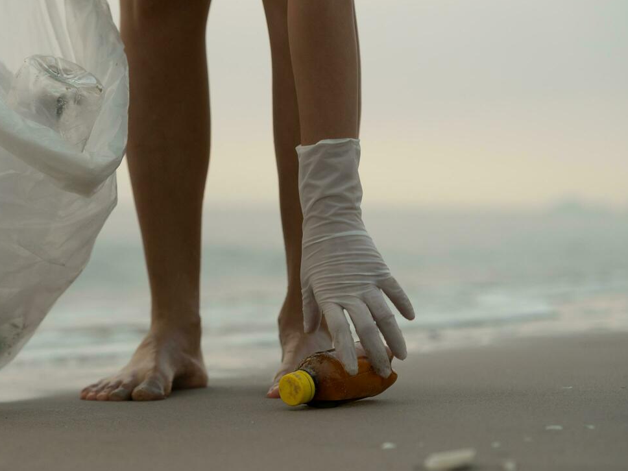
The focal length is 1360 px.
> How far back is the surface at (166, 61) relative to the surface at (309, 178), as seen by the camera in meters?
~0.3 m
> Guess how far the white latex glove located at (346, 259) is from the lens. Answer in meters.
~1.3 m
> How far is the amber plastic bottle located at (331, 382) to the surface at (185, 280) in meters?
~0.4 m
